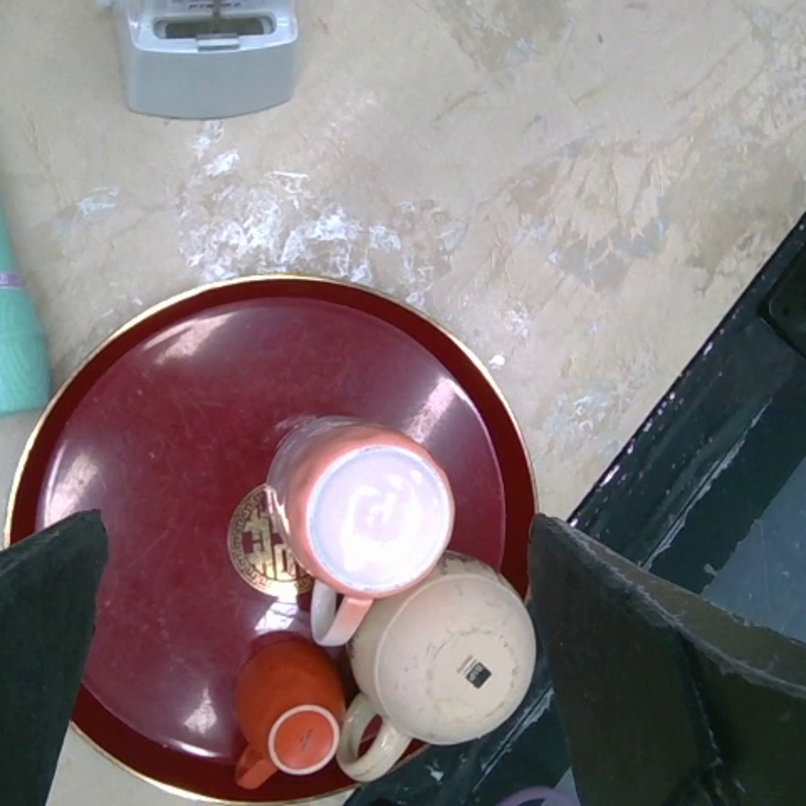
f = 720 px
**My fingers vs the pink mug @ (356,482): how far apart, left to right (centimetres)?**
right: 0.9 cm

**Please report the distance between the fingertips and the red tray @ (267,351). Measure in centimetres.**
~27.8 cm

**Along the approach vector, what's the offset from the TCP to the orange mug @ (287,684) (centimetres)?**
~6.8 cm

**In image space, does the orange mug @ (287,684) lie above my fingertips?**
no

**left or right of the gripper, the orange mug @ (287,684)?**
left

